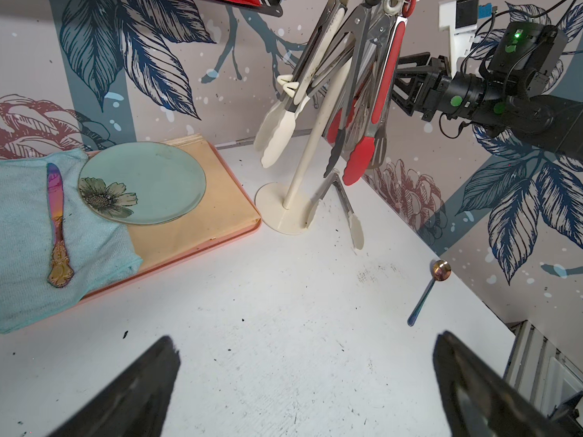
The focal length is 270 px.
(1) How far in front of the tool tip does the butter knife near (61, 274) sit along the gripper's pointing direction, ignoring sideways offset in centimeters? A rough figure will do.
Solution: 21 cm in the pointing direction.
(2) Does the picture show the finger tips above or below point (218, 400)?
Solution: The finger tips appear above point (218, 400) in the picture.
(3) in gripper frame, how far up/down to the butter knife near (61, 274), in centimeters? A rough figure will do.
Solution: Go 16 cm down.
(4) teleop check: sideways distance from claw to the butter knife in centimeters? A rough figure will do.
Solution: Best guess: 32 cm to the left.
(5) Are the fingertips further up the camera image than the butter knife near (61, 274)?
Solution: No.
